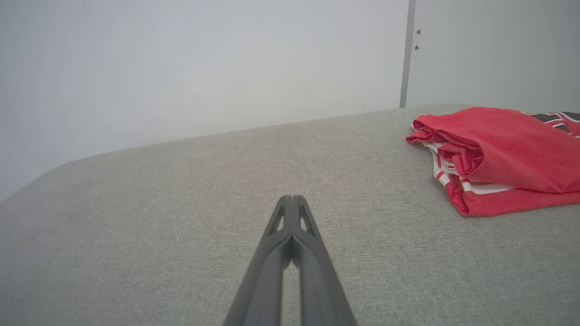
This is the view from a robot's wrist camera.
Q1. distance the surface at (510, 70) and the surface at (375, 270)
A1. approximately 30.8 inches

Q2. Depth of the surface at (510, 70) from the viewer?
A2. approximately 23.9 inches

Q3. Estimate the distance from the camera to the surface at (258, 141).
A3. approximately 15.8 inches

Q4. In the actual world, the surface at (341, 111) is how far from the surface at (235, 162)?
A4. approximately 15.9 inches

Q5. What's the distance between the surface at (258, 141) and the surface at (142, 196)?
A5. approximately 7.7 inches

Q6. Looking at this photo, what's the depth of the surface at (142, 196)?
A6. approximately 12.6 inches

